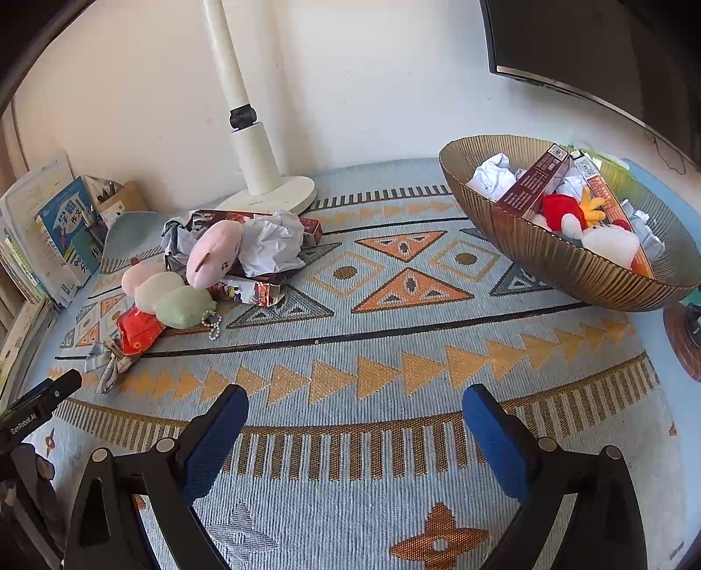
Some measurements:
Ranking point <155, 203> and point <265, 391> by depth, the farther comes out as point <155, 203>.
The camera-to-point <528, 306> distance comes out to sixteen centimetres.
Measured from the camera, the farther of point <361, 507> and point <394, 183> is point <394, 183>.
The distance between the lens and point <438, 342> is sixteen centimetres.
